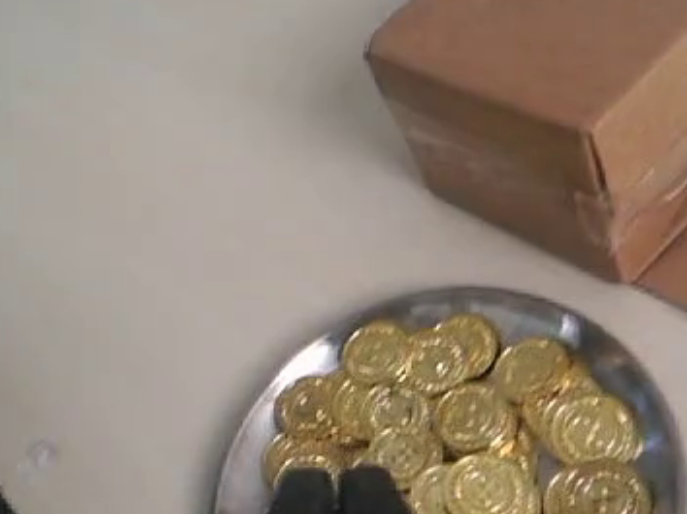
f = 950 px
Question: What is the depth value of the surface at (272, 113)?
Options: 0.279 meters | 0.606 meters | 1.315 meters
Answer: 0.606 meters

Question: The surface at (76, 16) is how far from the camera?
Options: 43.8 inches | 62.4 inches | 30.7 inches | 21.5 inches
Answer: 30.7 inches

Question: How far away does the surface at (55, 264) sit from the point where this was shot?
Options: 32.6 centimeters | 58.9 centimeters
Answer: 58.9 centimeters

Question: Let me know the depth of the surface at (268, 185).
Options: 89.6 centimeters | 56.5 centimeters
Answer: 56.5 centimeters

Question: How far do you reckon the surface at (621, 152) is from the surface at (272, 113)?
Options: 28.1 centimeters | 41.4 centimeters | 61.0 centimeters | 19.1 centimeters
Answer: 28.1 centimeters

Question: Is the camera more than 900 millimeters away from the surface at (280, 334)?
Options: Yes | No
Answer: No

